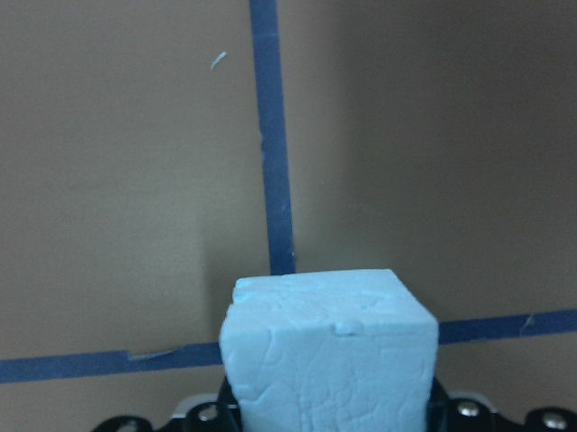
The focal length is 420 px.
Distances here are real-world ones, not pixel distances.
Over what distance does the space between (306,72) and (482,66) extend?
0.067 meters

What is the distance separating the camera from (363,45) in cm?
15.6

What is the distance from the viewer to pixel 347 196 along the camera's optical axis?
0.536ft

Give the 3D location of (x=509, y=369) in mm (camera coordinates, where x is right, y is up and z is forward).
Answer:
(93, -65, 176)

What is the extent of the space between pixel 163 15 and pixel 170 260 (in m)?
0.090

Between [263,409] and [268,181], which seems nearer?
[263,409]

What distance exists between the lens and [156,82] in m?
0.155

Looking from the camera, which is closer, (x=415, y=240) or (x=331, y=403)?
(x=331, y=403)

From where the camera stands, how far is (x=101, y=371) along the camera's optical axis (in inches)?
6.66

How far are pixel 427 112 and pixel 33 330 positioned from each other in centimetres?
17.5

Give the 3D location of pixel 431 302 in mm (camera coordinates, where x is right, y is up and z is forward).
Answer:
(58, -35, 171)

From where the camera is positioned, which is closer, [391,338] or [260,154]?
[391,338]

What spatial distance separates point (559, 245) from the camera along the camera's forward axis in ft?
0.557

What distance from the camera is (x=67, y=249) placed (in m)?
0.162

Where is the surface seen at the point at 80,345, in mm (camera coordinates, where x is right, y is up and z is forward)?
(-83, -52, 167)

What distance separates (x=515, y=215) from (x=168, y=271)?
13.9 centimetres

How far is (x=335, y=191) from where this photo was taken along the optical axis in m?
0.163

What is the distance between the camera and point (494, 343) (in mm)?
174

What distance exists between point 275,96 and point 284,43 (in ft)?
0.064

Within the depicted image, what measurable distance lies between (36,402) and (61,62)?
134mm

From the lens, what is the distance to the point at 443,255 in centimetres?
16.8
